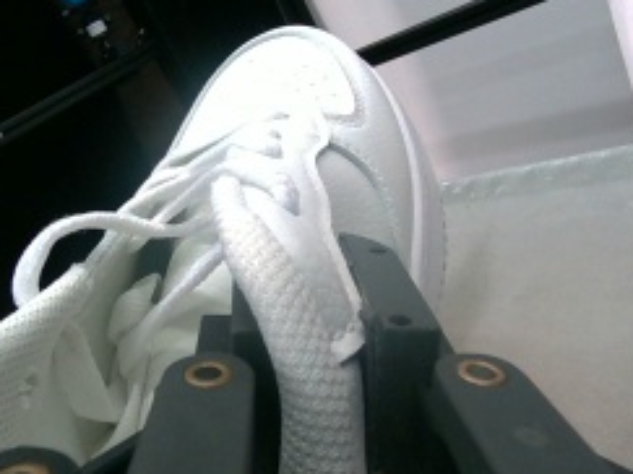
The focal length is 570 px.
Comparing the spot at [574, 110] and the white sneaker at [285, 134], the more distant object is the spot at [574, 110].
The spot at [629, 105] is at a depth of 152.7 cm.
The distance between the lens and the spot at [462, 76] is 167.8 cm.
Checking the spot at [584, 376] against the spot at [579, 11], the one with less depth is the spot at [584, 376].
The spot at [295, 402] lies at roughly 8.0 cm from the camera.
